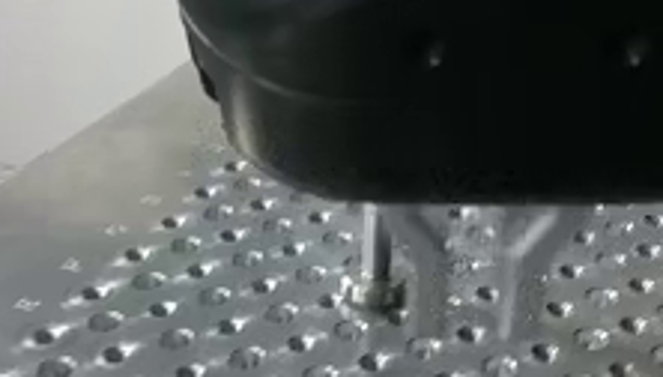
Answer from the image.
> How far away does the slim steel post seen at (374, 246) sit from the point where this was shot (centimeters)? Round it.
24 cm, roughly.
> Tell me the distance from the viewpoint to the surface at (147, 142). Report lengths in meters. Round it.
It's about 0.33 m away.
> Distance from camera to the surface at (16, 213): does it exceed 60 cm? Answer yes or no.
No.
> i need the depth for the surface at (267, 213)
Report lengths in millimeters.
I'd say 288 mm.
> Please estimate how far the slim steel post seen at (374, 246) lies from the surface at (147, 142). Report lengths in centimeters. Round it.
Estimated: 12 cm.
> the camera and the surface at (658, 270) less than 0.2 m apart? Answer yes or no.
No.
